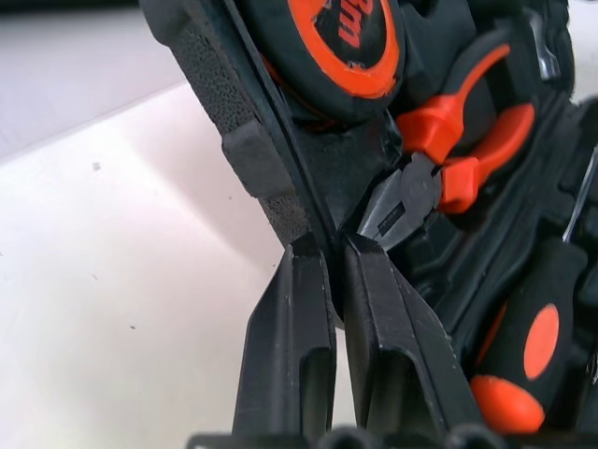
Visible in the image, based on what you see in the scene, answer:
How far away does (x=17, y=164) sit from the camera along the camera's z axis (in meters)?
0.190

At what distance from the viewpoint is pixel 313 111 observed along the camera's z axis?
9.3 centimetres

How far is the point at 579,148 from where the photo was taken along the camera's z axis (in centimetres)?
15.6

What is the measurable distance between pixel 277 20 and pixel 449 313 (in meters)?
0.095

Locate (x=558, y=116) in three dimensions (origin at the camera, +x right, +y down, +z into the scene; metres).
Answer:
(0.114, -0.048, 0.159)

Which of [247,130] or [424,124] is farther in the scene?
[424,124]

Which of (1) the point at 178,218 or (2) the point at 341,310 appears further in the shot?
(1) the point at 178,218

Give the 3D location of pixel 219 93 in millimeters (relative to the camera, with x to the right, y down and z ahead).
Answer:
(-18, -30, 84)

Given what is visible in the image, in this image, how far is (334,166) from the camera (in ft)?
0.348

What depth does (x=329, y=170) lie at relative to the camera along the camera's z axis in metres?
0.105

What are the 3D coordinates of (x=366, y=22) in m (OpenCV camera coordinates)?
(0.019, -0.056, 0.101)

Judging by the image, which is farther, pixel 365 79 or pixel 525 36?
pixel 525 36

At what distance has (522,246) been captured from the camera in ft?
0.426

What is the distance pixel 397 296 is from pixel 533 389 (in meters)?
0.067

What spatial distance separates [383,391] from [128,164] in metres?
0.180

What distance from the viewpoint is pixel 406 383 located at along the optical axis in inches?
2.38

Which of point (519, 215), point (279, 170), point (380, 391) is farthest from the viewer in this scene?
point (519, 215)

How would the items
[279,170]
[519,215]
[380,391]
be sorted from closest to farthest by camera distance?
[380,391] < [279,170] < [519,215]

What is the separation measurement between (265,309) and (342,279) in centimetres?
2.7

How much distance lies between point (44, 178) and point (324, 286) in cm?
18.0

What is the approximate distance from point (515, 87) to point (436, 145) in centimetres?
5.8

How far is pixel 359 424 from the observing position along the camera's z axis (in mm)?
70

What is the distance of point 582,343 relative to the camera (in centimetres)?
12.0
